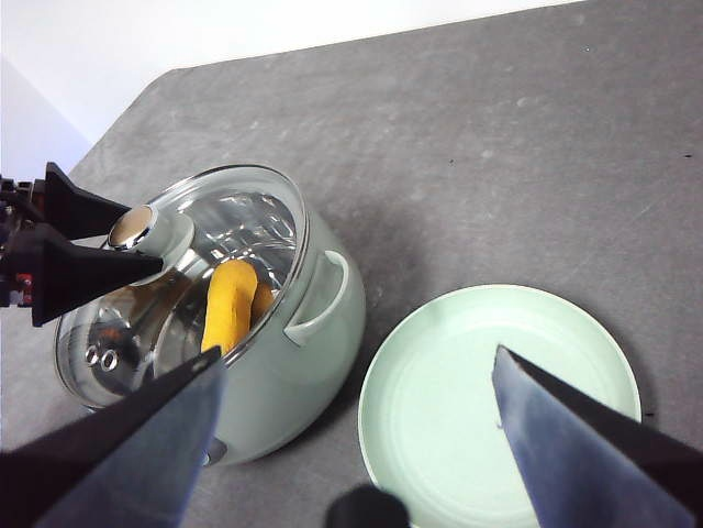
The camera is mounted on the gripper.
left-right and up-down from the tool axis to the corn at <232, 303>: Left 4.5 in, then down 4.8 in.
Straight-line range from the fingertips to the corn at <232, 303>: 13.1 in.
